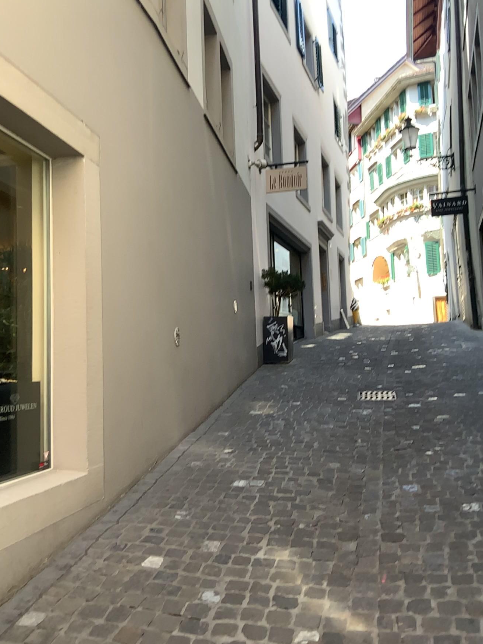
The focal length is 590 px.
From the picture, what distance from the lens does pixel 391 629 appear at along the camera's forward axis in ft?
6.90

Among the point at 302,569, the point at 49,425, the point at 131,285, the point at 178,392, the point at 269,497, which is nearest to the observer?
the point at 302,569

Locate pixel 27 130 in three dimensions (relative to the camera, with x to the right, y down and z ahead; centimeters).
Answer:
(-109, -97, 298)

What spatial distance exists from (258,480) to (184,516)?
26.7 inches

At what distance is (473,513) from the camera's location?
115 inches

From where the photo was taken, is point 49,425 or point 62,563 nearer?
point 62,563

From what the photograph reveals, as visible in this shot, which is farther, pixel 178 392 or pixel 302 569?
pixel 178 392

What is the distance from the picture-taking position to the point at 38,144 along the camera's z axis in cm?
315

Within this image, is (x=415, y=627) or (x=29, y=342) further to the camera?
(x=29, y=342)

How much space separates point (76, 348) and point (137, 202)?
1250 millimetres

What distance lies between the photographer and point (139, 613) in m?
2.28

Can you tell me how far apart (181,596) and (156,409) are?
6.27 feet

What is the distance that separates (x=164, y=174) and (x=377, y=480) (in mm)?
2782

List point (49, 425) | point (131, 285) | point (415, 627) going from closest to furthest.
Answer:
point (415, 627)
point (49, 425)
point (131, 285)

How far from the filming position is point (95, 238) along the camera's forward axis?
3.32m

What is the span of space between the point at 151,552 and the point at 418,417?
2.82m

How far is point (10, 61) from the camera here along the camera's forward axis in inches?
103

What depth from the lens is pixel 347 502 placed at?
3282mm

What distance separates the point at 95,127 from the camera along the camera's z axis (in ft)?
11.2

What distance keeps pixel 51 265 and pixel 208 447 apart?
6.31ft

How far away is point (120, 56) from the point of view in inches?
152

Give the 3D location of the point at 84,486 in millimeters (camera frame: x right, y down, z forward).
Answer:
(-819, 859, 3099)

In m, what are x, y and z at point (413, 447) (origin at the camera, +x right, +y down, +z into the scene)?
(1.20, 0.88, 4.12)
